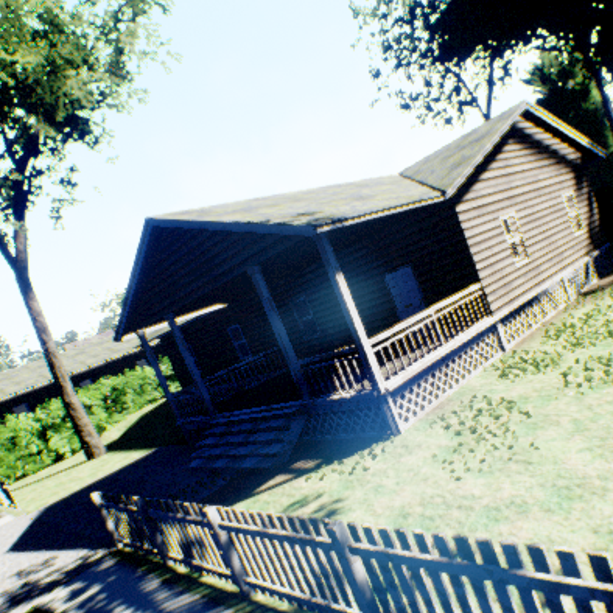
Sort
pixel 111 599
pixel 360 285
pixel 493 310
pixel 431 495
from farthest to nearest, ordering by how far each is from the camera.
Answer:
pixel 360 285 → pixel 493 310 → pixel 111 599 → pixel 431 495

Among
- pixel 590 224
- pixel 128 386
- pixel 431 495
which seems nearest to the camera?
pixel 431 495

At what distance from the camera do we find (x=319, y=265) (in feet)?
57.8

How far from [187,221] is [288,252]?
244 centimetres

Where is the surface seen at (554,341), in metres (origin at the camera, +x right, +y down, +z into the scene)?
(6.48, 0.91, 12.26)

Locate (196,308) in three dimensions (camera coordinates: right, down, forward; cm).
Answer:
(-373, 16, 1810)

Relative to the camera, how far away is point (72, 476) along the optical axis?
2246 cm

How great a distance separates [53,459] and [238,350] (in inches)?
649

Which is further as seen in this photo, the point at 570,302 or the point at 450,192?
the point at 570,302

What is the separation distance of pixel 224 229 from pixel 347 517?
673 cm

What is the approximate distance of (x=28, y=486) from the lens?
25.1 metres

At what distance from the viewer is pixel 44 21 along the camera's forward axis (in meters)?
22.8

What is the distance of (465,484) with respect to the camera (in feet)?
22.1

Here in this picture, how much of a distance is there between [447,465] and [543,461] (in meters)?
1.62

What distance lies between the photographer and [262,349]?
2177cm

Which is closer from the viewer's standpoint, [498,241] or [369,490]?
[369,490]

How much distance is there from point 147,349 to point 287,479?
9265 mm

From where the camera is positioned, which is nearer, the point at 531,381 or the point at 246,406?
the point at 531,381

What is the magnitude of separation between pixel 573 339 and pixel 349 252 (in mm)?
7464

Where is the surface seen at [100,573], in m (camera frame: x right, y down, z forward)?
(-3.68, 4.85, 9.07)

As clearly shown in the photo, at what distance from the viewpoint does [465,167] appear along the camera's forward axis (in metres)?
12.8

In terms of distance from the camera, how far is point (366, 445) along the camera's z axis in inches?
396

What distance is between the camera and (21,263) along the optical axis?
25717 millimetres
